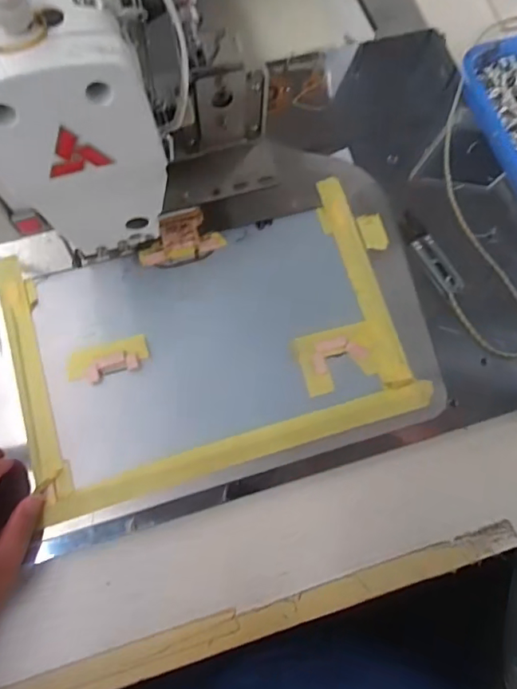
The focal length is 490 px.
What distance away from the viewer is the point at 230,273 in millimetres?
494

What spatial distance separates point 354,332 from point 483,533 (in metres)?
0.217

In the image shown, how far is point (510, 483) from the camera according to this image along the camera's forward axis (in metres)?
0.466

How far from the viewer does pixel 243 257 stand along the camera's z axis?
1.641 feet

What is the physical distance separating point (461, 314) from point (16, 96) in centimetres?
41.0

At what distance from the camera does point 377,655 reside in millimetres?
577

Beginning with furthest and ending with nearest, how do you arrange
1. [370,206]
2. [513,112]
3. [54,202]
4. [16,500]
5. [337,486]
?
[513,112]
[370,206]
[337,486]
[16,500]
[54,202]

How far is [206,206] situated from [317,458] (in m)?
0.268

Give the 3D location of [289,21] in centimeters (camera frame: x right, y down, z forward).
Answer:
(3.6, -38.3, 58.7)

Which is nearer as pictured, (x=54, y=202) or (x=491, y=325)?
(x=54, y=202)

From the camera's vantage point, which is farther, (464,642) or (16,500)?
(464,642)

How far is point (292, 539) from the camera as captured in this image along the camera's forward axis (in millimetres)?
442

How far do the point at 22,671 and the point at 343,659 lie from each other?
0.354 m

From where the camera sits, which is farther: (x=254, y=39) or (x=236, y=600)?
(x=254, y=39)

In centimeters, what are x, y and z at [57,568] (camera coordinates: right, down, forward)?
(-16.9, 18.7, 41.4)

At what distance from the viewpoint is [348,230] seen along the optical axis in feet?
1.672

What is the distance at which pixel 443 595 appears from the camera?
23.07 inches

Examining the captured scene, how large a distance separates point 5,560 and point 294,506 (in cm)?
24.1

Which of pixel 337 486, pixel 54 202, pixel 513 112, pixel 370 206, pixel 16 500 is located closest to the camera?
pixel 54 202

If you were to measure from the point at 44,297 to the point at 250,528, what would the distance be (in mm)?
291

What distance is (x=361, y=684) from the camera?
0.567 m

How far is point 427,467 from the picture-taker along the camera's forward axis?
1.513 ft

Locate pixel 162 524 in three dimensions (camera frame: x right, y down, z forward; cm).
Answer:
(-8.4, 15.7, 43.0)
